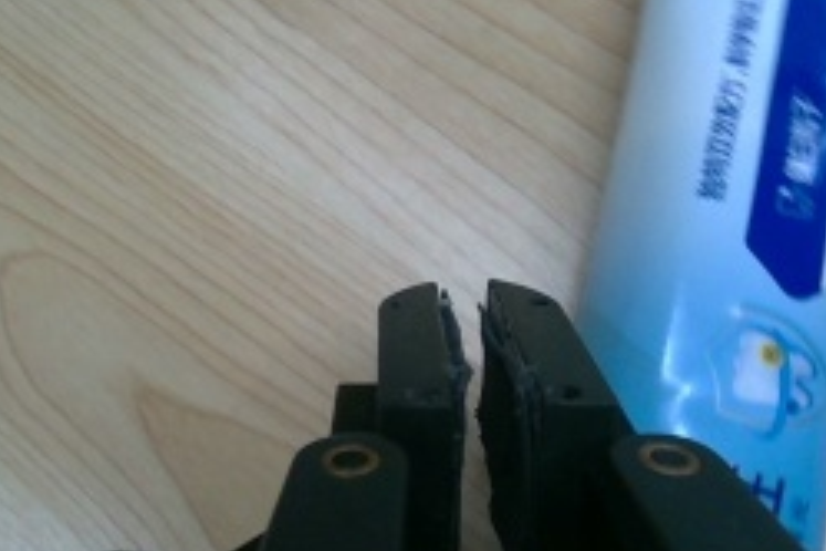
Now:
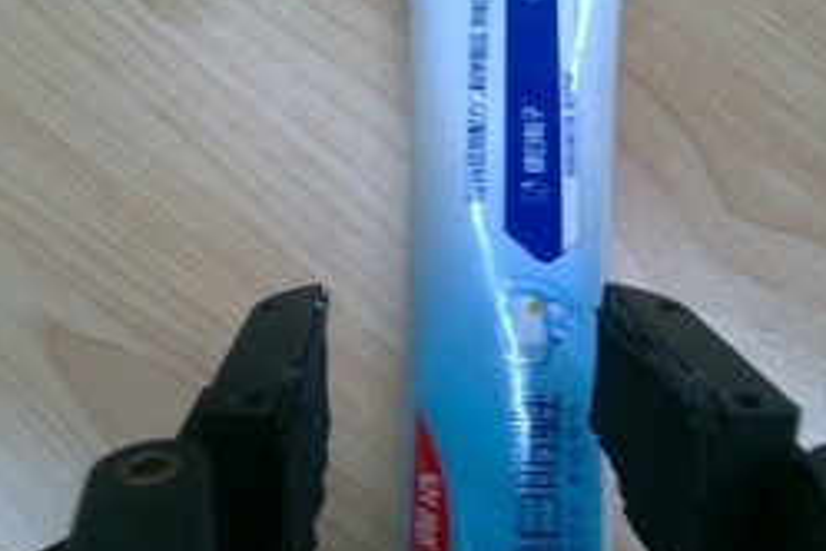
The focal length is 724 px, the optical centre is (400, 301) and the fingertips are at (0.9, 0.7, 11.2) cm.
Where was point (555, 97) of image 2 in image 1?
out of view
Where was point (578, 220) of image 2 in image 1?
out of view
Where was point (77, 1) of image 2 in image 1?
[186, 7]
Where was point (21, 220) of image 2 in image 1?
[112, 259]
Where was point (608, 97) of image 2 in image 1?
out of view
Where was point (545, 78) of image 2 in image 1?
out of view
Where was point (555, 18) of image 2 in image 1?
out of view
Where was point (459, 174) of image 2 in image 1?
[696, 161]
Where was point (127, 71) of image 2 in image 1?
[243, 83]
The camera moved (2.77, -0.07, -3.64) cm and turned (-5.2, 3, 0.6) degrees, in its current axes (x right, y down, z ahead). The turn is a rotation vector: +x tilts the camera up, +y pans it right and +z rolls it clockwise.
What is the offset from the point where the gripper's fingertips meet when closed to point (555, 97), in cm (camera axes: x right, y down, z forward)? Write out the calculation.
Match in image 1: out of view, so can't triangulate
Estimated depth: about 14.4 cm
Right of the camera = (x - centre x) * depth / focal length = (555 - 400) * 14.4 / 724 = 3.1 cm
Down from the camera = (y - centre y) * depth / focal length = (97 - 301) * 14.4 / 724 = -4.1 cm
From the fingertips = (right, down, depth) - fingertips = (3.1, -4.1, 14.4) - (0.9, 0.7, 11.2) = (2.2, -4.8, 3.2) cm
Would closing now pinch that exact spot? no
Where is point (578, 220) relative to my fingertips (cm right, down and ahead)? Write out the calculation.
Match in image 1: out of view, so can't triangulate
Estimated depth: about 14.0 cm
Right of the camera = (x - centre x) * depth / focal length = (578 - 400) * 14.0 / 724 = 3.4 cm
Down from the camera = (y - centre y) * depth / focal length = (220 - 301) * 14.0 / 724 = -1.6 cm
From the fingertips = (right, down, depth) - fingertips = (3.4, -1.6, 14.0) - (0.9, 0.7, 11.2) = (2.5, -2.3, 2.8) cm
Would closing now pinch that exact spot? no
